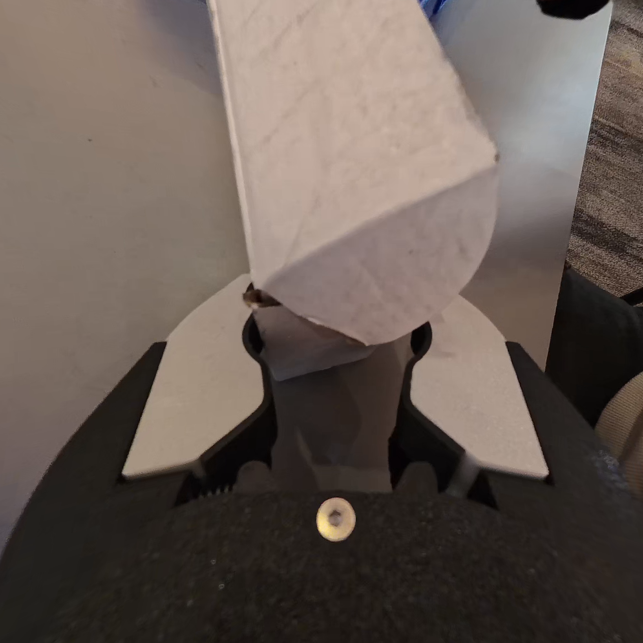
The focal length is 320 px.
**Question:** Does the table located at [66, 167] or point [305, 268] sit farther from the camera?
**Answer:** the table located at [66, 167]

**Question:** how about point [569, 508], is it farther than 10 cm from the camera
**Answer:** no

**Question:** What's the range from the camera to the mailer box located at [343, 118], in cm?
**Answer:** 6.2 cm

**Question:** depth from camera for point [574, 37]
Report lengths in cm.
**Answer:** 30.5 cm

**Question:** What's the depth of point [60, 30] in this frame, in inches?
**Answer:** 9.0 in

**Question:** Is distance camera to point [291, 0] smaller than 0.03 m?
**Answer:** no

